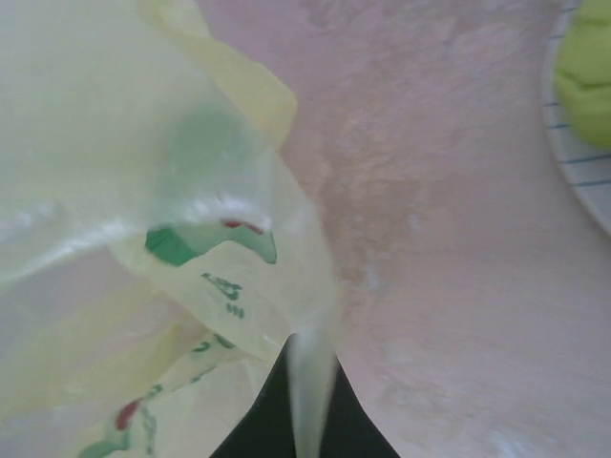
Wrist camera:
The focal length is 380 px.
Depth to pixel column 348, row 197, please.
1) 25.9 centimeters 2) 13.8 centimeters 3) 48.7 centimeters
1) 25.9 centimeters
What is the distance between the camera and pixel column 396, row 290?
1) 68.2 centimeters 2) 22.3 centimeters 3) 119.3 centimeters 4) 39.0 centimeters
2) 22.3 centimeters
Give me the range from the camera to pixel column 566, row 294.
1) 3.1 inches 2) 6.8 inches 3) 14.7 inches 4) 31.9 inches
2) 6.8 inches
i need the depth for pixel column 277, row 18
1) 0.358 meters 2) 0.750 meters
1) 0.358 meters
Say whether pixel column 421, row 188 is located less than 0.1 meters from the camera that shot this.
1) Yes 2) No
2) No
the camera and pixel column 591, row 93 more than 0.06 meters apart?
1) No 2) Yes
2) Yes
